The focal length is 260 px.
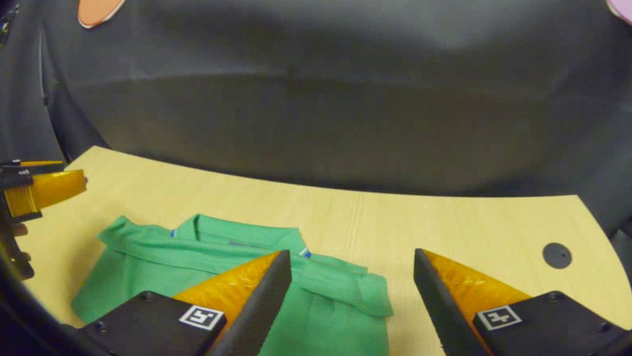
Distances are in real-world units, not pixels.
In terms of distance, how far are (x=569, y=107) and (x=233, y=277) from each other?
0.436 m

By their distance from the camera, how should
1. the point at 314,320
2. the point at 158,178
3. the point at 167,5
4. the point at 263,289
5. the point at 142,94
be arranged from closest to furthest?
1. the point at 263,289
2. the point at 314,320
3. the point at 167,5
4. the point at 142,94
5. the point at 158,178

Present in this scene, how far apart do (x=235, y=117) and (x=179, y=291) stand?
28.1 cm

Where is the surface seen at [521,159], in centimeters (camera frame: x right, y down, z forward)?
(30.6, -2.1, 29.3)

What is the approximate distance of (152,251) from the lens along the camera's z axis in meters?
0.284

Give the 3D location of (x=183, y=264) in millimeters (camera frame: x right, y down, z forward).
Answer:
(-165, 125, 269)

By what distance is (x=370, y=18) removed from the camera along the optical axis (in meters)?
0.227

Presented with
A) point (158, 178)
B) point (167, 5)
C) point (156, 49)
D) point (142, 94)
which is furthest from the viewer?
point (158, 178)

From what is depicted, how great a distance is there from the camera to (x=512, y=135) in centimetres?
27.3

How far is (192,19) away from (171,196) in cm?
31.4

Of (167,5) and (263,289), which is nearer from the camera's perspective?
(263,289)

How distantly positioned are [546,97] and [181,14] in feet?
1.766

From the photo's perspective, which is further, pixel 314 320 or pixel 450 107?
pixel 450 107

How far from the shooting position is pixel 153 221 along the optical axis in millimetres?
335

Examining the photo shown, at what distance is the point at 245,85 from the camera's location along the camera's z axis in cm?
32.0

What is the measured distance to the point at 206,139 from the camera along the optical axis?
401mm

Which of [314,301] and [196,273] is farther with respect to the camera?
[196,273]

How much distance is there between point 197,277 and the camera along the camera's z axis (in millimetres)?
256

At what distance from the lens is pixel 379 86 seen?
279 millimetres

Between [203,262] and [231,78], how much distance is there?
274mm

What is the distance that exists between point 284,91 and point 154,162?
14.11 inches

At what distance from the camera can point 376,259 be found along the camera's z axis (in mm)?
283

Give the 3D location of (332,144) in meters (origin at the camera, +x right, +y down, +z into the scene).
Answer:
(0.023, -0.052, 0.354)
